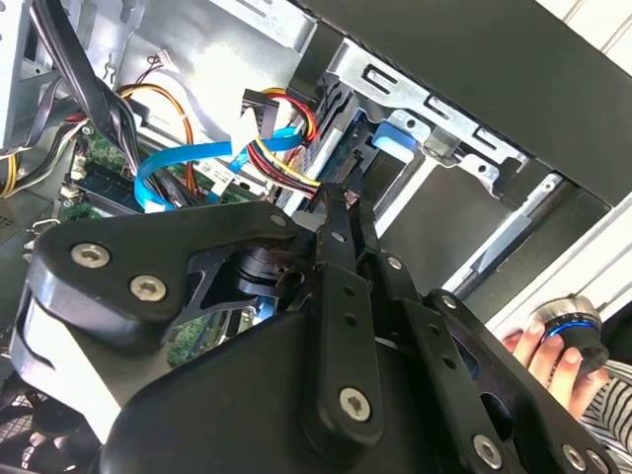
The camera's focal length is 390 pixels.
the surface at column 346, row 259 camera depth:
4.3 inches
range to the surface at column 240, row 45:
11.1 inches
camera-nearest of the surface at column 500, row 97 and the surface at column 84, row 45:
The surface at column 500, row 97
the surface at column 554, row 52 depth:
4.8 inches
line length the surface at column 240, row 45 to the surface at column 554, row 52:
8.7 inches
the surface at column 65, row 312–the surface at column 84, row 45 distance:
8.8 inches
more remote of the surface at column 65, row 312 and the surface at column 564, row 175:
The surface at column 564, row 175
